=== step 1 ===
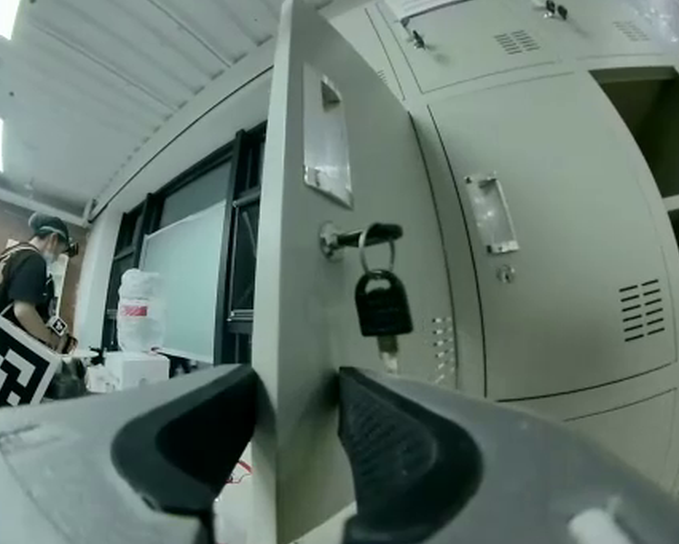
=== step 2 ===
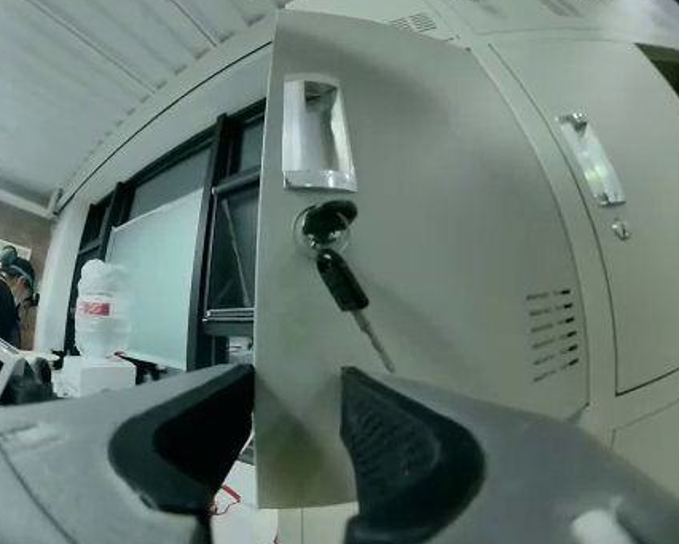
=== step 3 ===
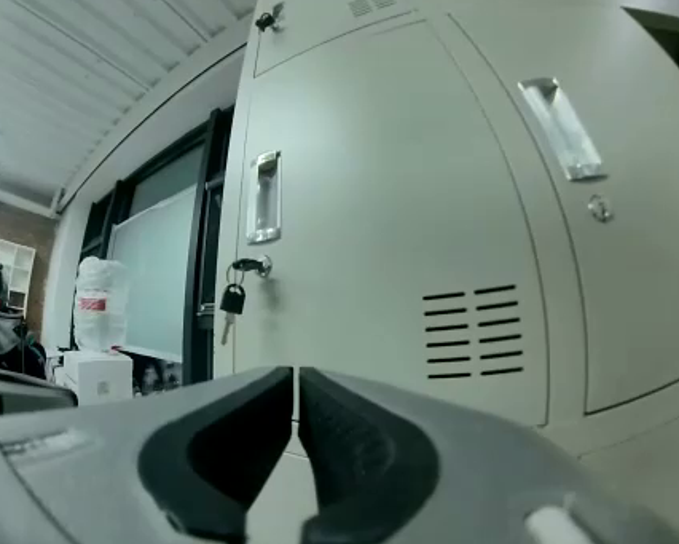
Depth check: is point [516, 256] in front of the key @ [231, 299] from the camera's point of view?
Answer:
yes
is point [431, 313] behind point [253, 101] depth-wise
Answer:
no
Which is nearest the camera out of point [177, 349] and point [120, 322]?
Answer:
point [120, 322]
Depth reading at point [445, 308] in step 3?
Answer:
around 0.17 m
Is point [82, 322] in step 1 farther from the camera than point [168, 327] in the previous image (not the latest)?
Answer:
yes
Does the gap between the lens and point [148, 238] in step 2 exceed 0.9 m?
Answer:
yes
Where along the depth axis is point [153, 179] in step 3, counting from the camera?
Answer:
around 1.90 m
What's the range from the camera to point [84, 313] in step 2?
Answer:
around 0.75 m
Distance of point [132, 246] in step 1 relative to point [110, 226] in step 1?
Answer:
around 0.97 m
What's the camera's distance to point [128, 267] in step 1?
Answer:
around 2.40 m
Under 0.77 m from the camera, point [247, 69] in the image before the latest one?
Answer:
no
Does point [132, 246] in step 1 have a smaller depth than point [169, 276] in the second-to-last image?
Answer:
no
